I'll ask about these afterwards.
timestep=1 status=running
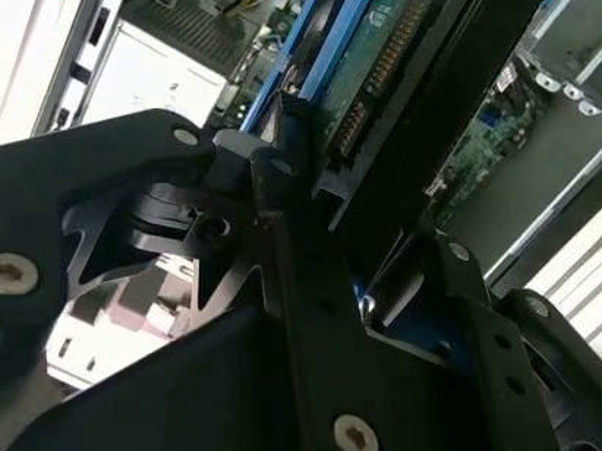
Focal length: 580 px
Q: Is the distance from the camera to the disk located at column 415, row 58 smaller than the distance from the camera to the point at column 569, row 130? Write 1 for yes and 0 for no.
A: 1
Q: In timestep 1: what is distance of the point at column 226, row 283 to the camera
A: 0.103 metres from the camera.
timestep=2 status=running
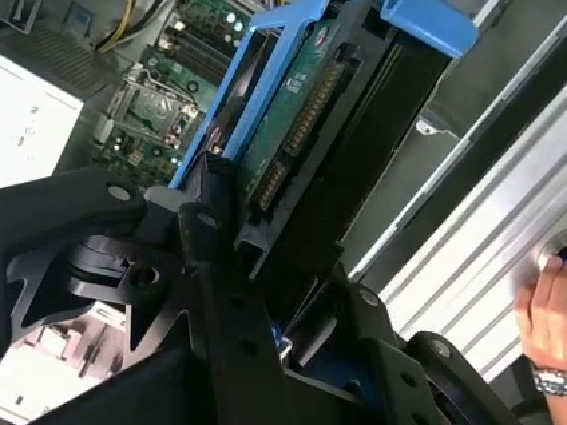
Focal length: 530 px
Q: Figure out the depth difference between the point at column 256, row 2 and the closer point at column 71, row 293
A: Around 0.371 metres, I think.
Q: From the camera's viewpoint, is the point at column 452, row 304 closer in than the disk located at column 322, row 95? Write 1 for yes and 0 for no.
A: 0
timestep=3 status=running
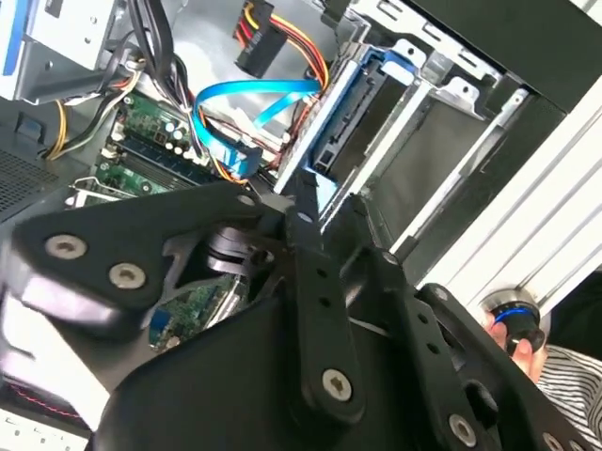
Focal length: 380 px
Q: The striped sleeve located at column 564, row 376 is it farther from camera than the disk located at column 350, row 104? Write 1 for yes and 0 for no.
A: 1
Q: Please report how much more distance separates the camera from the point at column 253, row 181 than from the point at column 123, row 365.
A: About 0.235 metres further away.
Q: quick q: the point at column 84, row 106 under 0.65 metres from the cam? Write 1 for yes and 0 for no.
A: 1
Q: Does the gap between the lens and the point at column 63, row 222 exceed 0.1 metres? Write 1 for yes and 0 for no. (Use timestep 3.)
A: 0
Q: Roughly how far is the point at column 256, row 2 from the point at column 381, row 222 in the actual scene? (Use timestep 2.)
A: My estimate is 0.222 metres.
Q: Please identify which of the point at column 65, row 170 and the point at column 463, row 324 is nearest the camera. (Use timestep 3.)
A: The point at column 463, row 324 is nearer.
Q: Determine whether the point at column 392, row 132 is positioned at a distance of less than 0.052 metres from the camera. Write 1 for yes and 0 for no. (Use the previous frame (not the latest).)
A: 0
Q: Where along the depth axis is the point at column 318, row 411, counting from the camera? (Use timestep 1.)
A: Somewhere near 0.066 metres.
